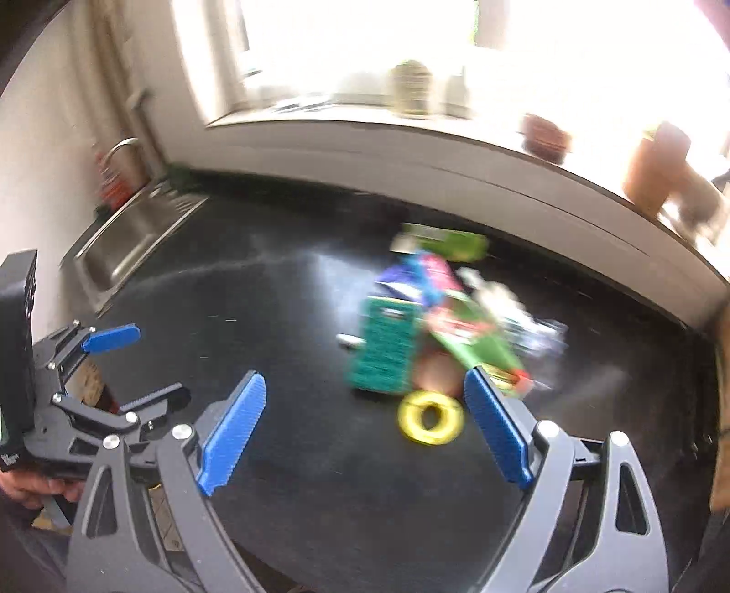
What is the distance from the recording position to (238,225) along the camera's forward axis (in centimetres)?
49.3

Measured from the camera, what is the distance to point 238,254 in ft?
1.448

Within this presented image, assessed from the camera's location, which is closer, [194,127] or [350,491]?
[350,491]

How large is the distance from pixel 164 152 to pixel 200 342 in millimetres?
735

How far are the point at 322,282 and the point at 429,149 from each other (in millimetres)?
241

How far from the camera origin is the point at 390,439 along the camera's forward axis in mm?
263

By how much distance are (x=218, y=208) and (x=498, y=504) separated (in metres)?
0.715

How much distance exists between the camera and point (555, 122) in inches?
10.00

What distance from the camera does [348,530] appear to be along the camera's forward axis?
0.205 m

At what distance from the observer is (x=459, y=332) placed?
269mm

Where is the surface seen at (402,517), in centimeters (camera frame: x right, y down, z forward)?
(3.5, 21.3, 21.1)

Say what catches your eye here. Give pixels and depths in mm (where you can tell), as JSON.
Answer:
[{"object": "yellow ring", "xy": [430, 417]}, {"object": "steel sink", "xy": [123, 246]}, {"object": "green scouring sponge", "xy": [388, 349], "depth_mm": 279}]

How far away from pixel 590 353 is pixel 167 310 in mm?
651

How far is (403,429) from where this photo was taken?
0.268 metres

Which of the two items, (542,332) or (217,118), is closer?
(542,332)

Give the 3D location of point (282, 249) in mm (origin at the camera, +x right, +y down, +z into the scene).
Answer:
(-139, -83, 440)

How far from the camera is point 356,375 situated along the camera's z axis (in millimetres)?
276

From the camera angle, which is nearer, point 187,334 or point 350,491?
point 350,491
